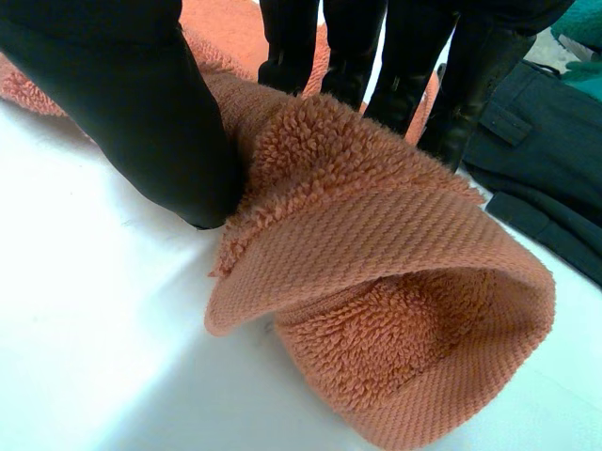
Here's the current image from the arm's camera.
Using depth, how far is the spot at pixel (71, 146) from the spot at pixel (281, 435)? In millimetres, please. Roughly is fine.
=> 153 mm
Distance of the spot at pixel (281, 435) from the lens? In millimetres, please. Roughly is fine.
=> 115 mm
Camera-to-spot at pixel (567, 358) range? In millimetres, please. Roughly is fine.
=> 161 mm
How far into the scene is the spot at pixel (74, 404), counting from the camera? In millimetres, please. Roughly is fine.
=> 109 mm
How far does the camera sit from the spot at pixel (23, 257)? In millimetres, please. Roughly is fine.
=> 132 mm
